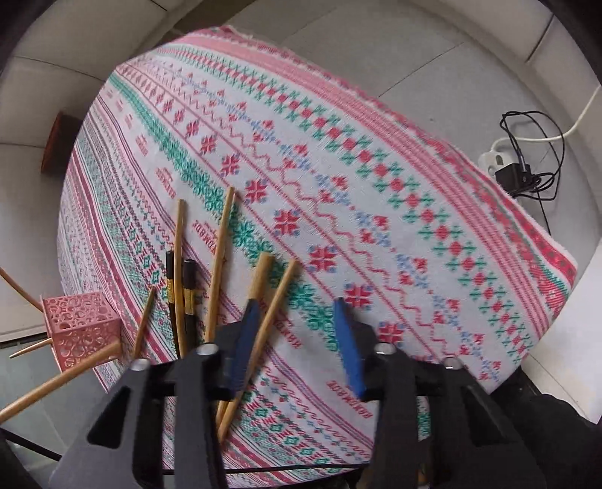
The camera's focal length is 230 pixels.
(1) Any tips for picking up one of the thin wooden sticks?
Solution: Align the fingers across its narrow width and close gently near the middle.
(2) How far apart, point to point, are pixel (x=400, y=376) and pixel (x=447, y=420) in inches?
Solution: 0.9 inches
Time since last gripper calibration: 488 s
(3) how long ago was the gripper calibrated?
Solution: 488 s ago
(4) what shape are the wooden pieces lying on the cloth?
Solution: long, thin and straight
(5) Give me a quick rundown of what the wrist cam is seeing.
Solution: The gripper is over a surface covered with a white cloth that has red, green and blue woven-style patterns. Several wooden sticks and a couple of black ones lie on it, with a pink lattice-sided holder off to the left. A tangle of cables and a plug sit on the tiled floor at the right.
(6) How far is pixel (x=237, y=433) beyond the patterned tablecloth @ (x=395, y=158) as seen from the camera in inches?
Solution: 2.0 inches
